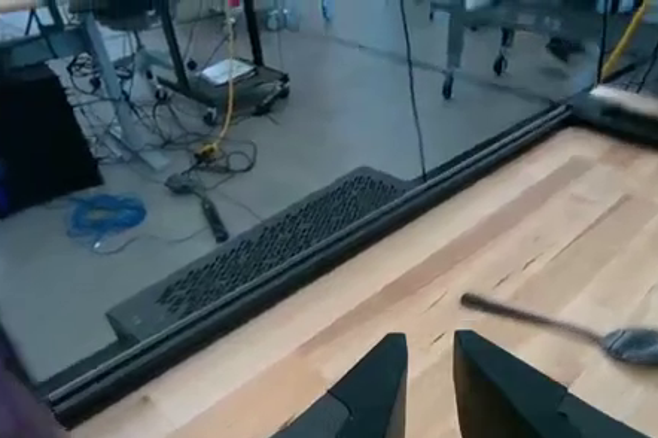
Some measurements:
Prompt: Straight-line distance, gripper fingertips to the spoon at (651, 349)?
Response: 0.331 m

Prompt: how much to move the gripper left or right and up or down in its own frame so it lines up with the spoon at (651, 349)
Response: right by 0.195 m and down by 0.128 m

